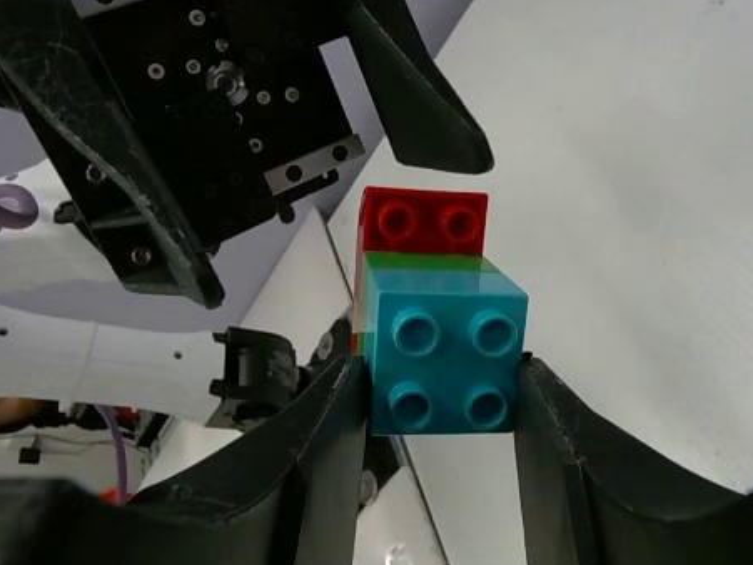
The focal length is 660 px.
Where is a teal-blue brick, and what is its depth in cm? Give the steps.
Pixel: (443, 330)
Opposite edges: (444, 269), (444, 433)
Span in pixels = 433 - 269 = 164 px
True span ≈ 3.5 cm
Depth = focal length * true span / span in pixels = 660 * 3.5 / 164 = 14.1 cm
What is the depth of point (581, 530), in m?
0.069
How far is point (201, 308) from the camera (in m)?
0.855
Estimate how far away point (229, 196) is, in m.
0.233
